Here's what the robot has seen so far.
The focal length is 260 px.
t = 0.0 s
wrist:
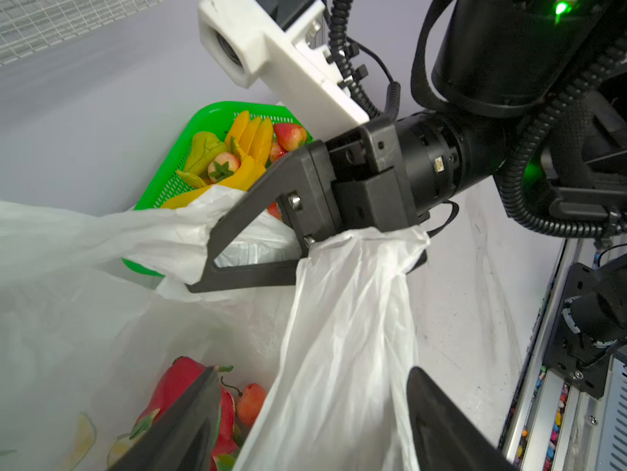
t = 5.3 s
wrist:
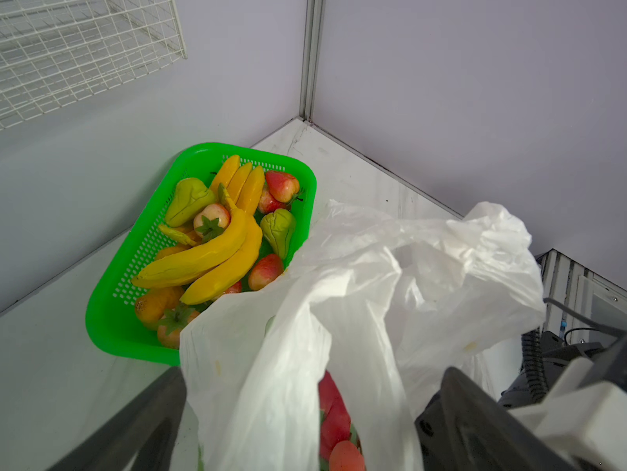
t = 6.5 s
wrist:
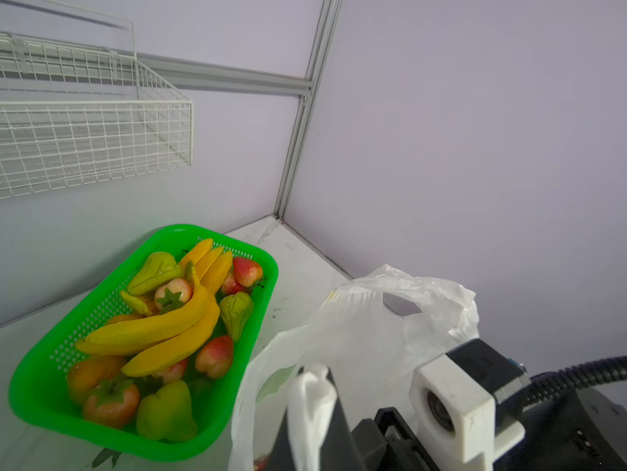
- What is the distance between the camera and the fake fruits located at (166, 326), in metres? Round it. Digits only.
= 0.41
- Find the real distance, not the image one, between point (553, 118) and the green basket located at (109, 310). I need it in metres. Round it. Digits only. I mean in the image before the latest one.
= 0.78
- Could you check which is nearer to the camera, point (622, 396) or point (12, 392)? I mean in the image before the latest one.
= point (622, 396)
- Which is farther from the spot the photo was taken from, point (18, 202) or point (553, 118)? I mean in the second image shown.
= point (553, 118)
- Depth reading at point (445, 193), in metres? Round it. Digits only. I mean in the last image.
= 0.61
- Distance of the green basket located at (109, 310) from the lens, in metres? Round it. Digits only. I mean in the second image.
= 0.36
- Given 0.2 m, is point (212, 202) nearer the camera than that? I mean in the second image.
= No
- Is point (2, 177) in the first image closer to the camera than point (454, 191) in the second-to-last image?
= Yes
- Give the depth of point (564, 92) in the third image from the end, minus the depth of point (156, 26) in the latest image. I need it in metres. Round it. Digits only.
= -0.27
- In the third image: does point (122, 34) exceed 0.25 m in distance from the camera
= Yes
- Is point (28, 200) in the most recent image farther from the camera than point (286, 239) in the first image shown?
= Yes
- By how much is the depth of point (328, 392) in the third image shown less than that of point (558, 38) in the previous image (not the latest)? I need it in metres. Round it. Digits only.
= 0.34
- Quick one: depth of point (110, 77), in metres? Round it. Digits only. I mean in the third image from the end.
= 0.43
